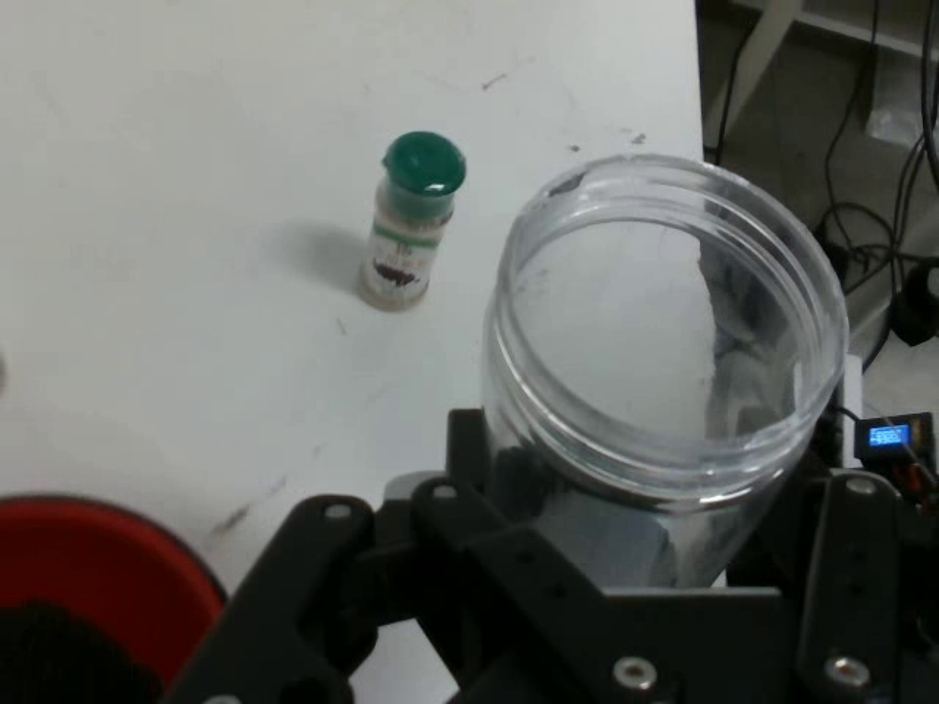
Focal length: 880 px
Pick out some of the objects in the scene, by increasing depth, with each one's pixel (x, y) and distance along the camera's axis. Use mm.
- red bowl: [113, 568]; 350 mm
- spice bottle with green cap: [424, 170]; 391 mm
- small blue digital display: [889, 434]; 784 mm

